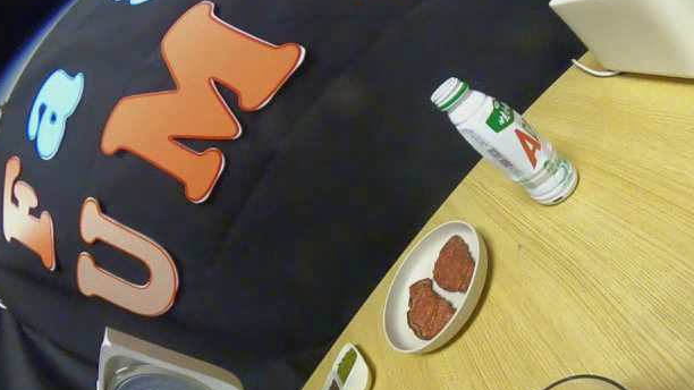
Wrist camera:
range to the surface at (644, 304) - 7.3 in
range to the surface at (453, 310) - 15.3 in
range to the surface at (240, 214) - 27.8 in
range to the surface at (360, 268) - 30.2 in
range to the surface at (604, 31) - 12.5 in
